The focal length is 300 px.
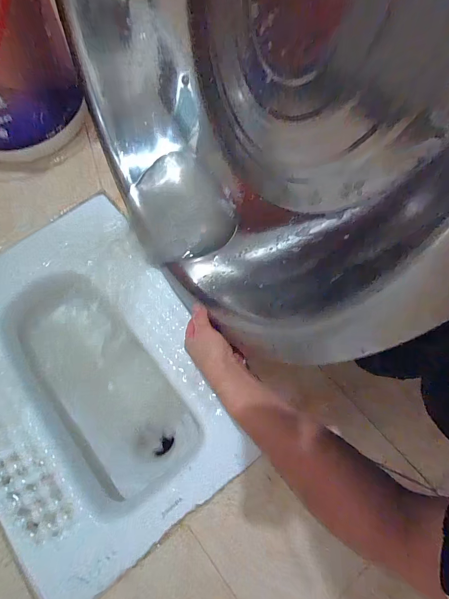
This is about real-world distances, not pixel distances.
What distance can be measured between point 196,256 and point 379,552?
1.305ft

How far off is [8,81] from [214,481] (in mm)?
656

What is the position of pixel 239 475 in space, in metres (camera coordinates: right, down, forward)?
(0.017, 0.250, 0.418)

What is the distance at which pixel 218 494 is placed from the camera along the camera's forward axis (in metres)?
0.410

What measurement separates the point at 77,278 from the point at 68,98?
0.991 ft

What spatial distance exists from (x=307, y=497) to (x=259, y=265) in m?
0.228

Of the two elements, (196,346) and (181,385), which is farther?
(181,385)

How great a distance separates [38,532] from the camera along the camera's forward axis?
382mm

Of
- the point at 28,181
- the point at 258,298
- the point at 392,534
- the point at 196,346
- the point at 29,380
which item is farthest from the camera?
the point at 28,181

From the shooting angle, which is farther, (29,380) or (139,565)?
(29,380)

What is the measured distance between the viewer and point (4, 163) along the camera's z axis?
54.8cm

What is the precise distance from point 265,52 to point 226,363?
37.3 centimetres

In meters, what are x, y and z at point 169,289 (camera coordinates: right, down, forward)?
(-0.100, -0.015, 0.511)

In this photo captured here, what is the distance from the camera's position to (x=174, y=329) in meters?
0.489

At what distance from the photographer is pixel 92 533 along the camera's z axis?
0.386 metres

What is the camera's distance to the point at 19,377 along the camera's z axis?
0.463m

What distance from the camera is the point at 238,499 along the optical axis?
1.337 feet

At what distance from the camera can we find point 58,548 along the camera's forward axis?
1.228 feet

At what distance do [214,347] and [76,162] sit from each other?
1.555 ft

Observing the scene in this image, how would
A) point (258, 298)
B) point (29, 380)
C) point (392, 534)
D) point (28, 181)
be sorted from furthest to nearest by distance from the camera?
point (28, 181) > point (29, 380) > point (258, 298) > point (392, 534)

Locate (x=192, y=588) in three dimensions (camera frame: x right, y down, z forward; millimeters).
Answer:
(-45, 376, 371)

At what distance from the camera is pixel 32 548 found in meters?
0.376

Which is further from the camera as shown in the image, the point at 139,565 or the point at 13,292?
the point at 13,292
